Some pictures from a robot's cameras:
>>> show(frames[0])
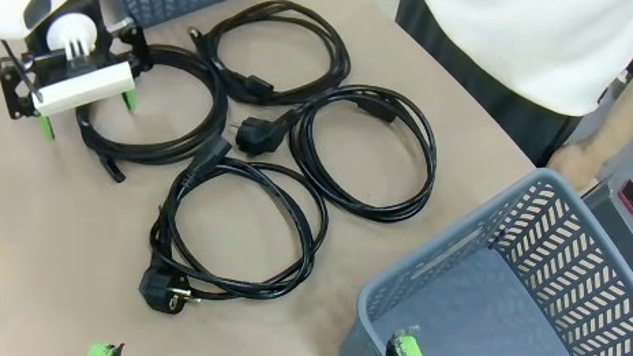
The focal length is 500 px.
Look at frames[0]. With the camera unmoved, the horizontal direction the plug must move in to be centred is right.
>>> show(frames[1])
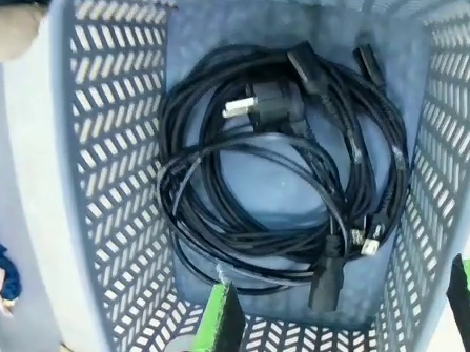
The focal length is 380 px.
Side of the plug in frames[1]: right.
